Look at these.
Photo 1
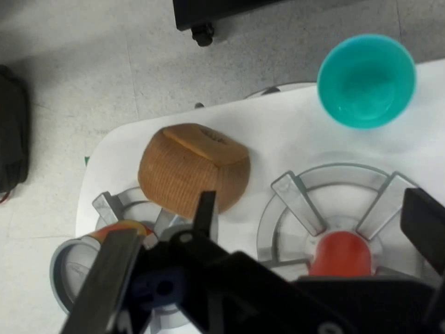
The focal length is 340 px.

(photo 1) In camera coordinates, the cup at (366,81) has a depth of 197 mm.
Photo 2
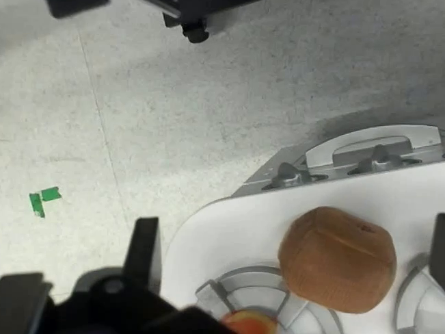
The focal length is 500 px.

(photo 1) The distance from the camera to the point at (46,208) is 1050 mm.
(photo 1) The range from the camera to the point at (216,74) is 769 mm.
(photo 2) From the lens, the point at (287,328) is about 400 mm away.
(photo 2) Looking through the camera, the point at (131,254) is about 128 mm away.
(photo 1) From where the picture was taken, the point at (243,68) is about 740 mm away.
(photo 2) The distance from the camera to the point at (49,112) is 961 mm.
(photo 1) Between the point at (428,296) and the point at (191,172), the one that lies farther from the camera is the point at (191,172).
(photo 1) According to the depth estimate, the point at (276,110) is 264 mm from the camera.
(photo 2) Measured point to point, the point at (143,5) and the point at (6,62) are 307 mm apart.
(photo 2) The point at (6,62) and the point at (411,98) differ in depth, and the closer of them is the point at (411,98).
